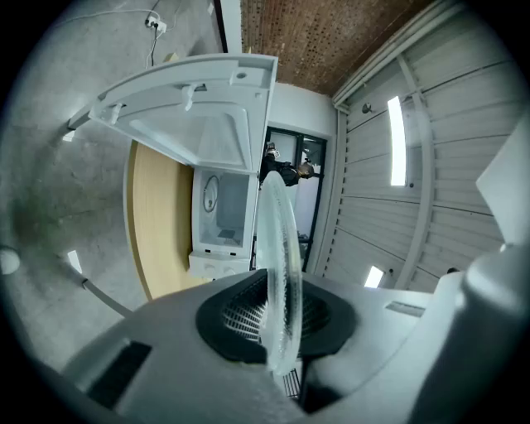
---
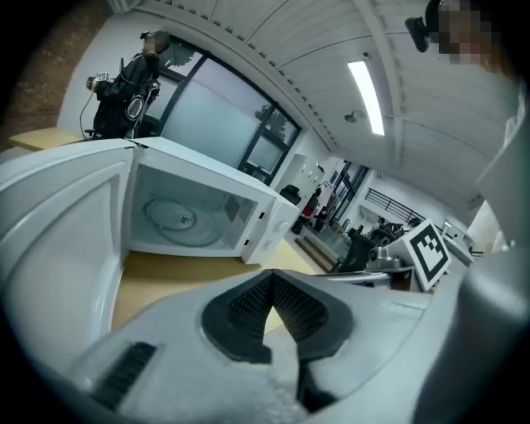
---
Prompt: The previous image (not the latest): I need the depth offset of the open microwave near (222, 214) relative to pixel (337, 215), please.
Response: -7.0 feet

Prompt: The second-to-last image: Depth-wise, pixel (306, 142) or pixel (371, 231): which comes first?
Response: Pixel (371, 231)

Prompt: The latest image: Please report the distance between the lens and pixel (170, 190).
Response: 1.4 feet

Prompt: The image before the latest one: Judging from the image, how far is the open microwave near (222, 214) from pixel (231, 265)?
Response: 1.1 feet

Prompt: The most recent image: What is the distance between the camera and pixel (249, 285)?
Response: 0.3 feet

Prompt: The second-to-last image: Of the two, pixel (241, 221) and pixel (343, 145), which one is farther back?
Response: Pixel (343, 145)

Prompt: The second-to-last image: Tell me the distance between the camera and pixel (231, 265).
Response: 1.5 feet

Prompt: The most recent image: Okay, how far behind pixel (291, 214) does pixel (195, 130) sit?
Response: 4.8 feet

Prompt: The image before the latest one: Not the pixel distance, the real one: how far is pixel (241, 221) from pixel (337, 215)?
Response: 9.3 feet

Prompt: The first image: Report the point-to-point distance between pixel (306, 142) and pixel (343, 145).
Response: 3.1 feet

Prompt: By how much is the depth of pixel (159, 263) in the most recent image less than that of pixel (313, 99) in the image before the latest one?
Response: 7.4 feet

